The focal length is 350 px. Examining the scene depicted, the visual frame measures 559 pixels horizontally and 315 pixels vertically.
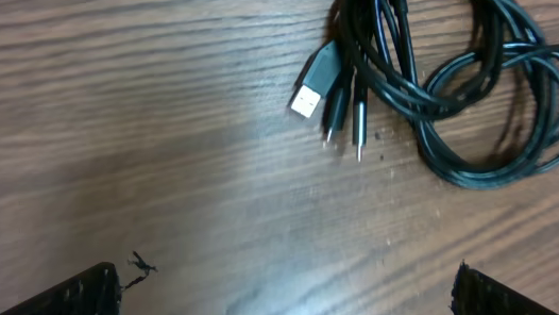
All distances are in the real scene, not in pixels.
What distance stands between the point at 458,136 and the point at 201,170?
154 millimetres

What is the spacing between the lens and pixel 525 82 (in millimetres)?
212

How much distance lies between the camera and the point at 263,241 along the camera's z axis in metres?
0.194

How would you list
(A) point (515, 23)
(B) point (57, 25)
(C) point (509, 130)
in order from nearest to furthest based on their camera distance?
(B) point (57, 25), (A) point (515, 23), (C) point (509, 130)

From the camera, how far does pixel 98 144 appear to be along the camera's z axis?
175mm

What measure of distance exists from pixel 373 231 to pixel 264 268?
68 mm

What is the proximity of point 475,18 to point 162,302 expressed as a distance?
24.3 cm

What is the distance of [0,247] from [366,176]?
0.193m

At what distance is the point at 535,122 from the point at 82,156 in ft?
0.820

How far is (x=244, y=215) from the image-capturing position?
19.1 cm

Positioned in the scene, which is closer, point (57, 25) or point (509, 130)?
point (57, 25)

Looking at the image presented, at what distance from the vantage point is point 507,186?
0.218 meters

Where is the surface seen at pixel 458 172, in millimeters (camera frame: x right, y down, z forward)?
(101, 9, 191)

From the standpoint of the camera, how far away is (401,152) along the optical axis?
7.98 inches

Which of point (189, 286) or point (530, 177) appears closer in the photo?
point (189, 286)

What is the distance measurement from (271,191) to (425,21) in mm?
131

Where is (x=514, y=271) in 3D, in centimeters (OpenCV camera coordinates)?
(16.0, 7.8, 22.7)

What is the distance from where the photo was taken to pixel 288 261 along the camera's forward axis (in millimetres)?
198

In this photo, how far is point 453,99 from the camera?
0.163 m

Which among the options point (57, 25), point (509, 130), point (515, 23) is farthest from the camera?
point (509, 130)

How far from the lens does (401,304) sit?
21.4 cm

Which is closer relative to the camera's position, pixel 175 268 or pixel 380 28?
pixel 380 28

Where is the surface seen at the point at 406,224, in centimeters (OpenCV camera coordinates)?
(7.8, 4.1, 20.8)
